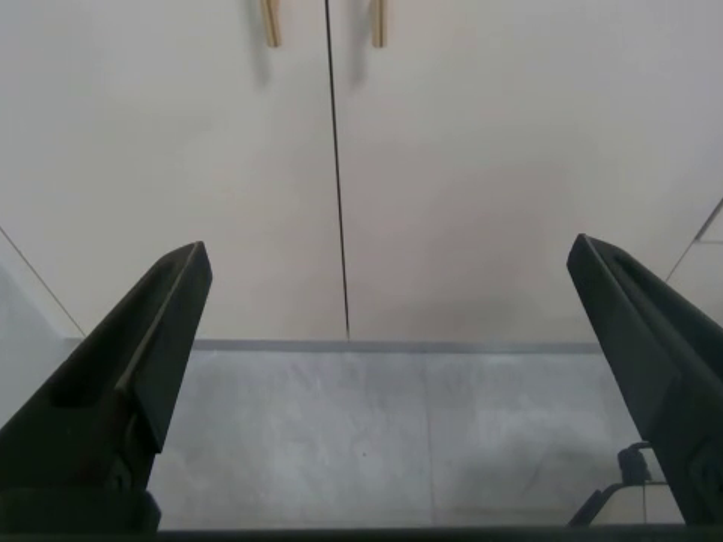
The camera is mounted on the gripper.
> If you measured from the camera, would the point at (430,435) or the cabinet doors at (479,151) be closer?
Closer: the cabinet doors at (479,151)
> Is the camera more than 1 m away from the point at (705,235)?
No
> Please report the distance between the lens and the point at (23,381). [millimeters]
The camera is 630 mm from the point at (23,381).
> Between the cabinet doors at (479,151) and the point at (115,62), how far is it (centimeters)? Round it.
My estimate is 30 cm.
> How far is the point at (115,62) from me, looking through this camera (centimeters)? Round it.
About 37 cm.
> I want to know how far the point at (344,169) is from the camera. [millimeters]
Roughly 436 mm.
